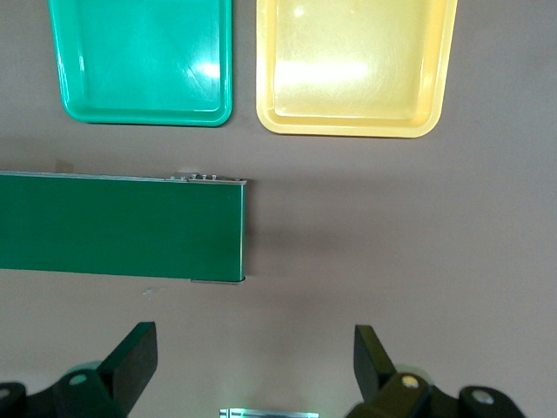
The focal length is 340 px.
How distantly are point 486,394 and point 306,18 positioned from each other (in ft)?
1.635

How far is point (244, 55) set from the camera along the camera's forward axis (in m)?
0.491

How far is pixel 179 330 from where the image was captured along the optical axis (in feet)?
2.041

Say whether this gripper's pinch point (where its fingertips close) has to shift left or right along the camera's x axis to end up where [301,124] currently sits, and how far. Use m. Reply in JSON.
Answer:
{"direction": "right", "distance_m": 0.041}

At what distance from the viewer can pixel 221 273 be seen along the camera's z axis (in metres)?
0.511

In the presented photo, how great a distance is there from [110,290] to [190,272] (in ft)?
0.656

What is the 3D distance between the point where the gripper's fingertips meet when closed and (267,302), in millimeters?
449

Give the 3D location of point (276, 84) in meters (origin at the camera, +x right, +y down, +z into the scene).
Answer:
(-0.007, -0.186, 0.499)

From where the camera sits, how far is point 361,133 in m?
0.497

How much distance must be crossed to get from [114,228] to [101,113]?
0.175 metres

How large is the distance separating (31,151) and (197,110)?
282 millimetres

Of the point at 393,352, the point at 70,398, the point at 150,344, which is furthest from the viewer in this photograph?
the point at 393,352

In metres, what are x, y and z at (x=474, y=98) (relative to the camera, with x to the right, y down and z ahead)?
(0.289, -0.166, 0.497)

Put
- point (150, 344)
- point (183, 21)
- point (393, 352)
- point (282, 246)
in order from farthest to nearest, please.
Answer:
point (393, 352), point (282, 246), point (183, 21), point (150, 344)

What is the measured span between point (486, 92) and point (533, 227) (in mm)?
236

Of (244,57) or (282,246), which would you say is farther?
(282,246)

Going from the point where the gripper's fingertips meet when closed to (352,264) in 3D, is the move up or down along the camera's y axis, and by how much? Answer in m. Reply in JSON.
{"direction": "down", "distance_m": 0.032}

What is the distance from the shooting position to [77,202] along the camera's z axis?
1.591 feet

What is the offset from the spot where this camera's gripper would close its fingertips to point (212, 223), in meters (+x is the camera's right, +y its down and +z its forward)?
(-0.088, -0.041, 0.326)

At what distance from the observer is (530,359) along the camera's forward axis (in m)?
0.615

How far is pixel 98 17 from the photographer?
483mm

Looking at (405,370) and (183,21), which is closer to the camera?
(183,21)

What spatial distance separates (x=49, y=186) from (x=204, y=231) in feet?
0.757

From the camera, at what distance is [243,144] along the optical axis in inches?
20.73

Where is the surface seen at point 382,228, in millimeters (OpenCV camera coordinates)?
(168, 30, 556)

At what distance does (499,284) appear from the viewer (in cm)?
57.7

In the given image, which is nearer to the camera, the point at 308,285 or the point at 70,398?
the point at 70,398
